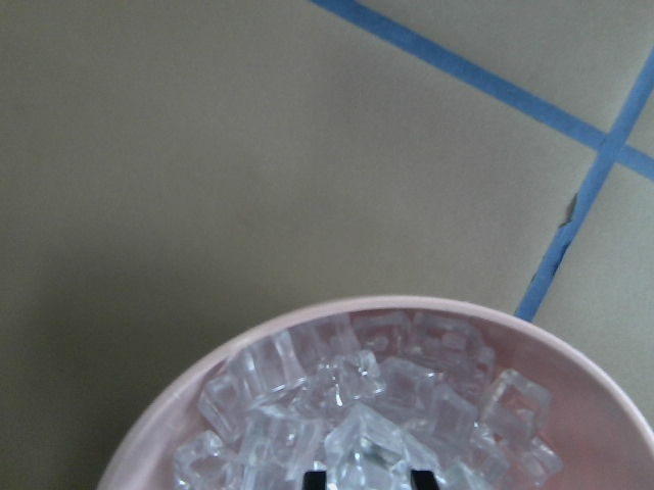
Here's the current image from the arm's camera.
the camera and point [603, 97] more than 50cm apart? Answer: No
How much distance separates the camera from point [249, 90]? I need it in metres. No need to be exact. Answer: 0.23m
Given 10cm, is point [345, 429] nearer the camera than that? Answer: No
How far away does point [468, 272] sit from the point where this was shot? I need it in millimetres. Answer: 243mm
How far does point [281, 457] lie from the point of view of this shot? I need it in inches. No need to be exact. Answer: 7in
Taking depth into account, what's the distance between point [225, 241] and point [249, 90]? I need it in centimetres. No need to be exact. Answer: 7cm
